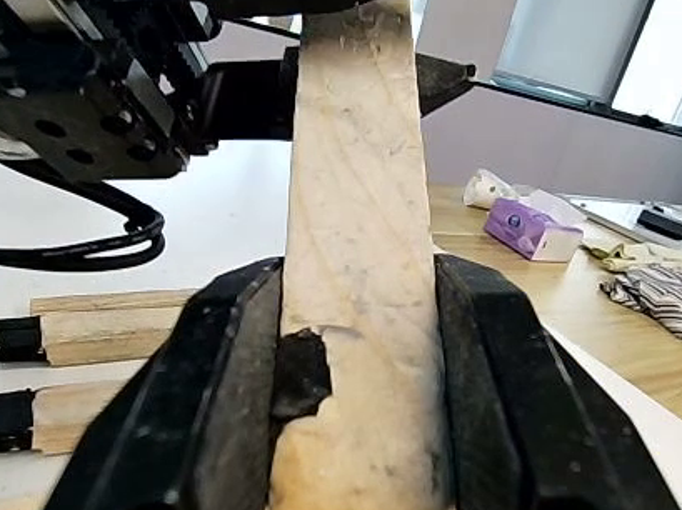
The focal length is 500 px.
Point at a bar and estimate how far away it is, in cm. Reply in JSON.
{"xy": [357, 220], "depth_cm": 10.2}
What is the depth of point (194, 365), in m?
0.06
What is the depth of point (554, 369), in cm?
6.2
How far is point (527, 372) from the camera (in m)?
0.06
